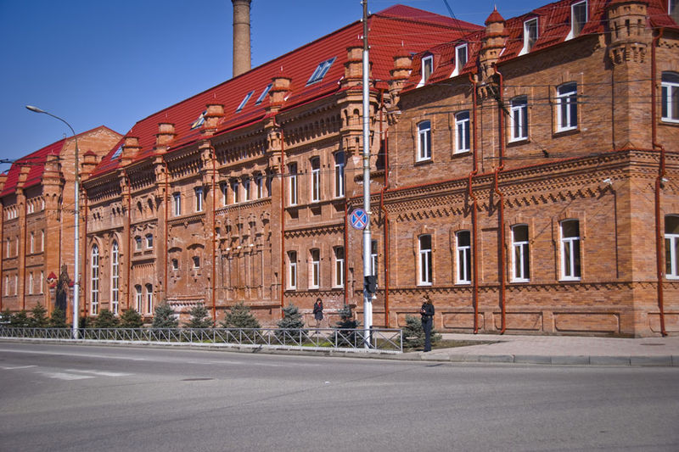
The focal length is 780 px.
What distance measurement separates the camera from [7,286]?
237 feet

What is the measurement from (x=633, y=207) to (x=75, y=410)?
680 inches

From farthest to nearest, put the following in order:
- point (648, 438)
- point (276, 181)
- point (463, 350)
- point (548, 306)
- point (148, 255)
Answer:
point (148, 255), point (276, 181), point (548, 306), point (463, 350), point (648, 438)

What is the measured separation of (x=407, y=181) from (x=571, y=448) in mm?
23897

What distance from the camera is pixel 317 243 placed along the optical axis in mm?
36531

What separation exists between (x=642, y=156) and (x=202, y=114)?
3142cm

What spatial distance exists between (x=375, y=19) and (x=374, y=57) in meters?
3.30

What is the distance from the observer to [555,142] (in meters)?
25.9

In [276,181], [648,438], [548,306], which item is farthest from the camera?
[276,181]

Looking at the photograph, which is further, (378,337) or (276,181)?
(276,181)

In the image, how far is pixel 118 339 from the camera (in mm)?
38562

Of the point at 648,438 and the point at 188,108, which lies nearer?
the point at 648,438

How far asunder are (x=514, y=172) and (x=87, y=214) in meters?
41.8

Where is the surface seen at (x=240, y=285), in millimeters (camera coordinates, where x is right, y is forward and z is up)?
(-5269, 41469, -3166)

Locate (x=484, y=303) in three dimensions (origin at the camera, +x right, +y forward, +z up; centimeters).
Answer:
(517, 2780, -276)

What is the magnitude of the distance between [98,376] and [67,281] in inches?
1825

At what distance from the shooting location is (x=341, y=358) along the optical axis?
23.0 m

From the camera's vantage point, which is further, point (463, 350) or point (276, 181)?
point (276, 181)

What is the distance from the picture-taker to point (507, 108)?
27.6 metres

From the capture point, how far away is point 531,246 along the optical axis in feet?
86.6

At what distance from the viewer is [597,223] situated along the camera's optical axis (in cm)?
2439

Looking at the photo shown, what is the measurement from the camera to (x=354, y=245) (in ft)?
111

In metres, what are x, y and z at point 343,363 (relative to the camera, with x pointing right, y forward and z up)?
(0.10, 20.44, -3.61)
